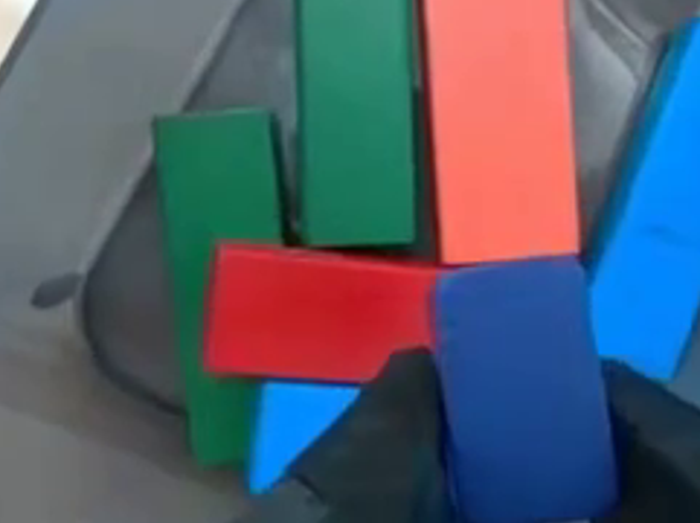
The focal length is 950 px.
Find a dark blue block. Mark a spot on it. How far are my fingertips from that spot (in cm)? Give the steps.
Where the fingertips would meet: pixel (515, 394), depth ≈ 10.9 cm
Dark blue block: pixel (518, 387), depth ≈ 8.9 cm
Ahead = object depth − fingertip depth = 8.9 − 10.9 = -2.0 cm
Right of the fingertips ≈ -0.2 cm
Down from the fingertips ≈ -0.4 cm
Distance = √(ahead² + right² + down²) = √((-2.0)² + (-0.2)² + (-0.4)²) = 2.0 cm
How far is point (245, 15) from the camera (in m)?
0.209
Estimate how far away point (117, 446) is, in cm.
21.6
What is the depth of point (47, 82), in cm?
20.8
